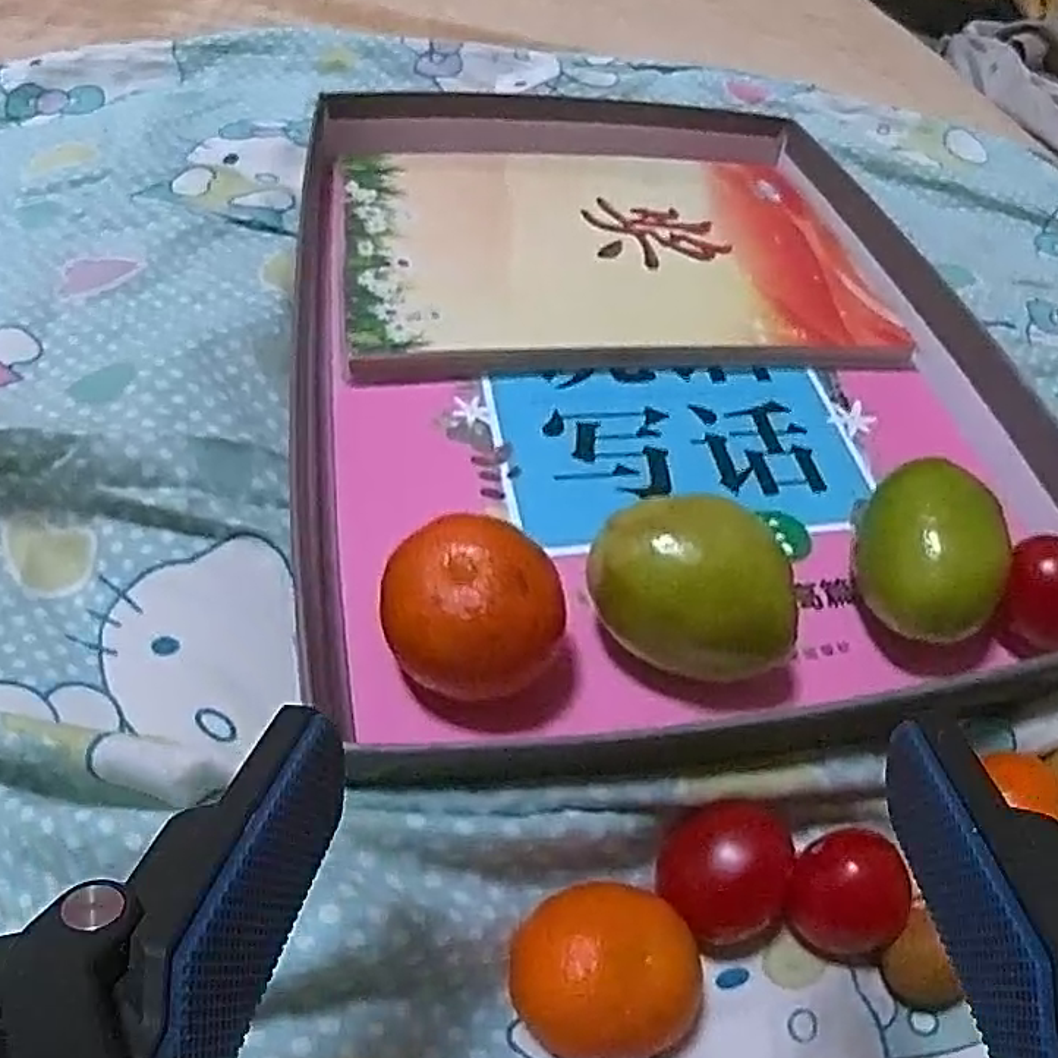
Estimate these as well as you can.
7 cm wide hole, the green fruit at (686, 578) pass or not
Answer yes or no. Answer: yes
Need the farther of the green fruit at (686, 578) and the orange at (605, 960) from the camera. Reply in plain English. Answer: The green fruit lies farther out.
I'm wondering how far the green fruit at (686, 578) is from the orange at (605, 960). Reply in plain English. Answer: About 8.2 cm.
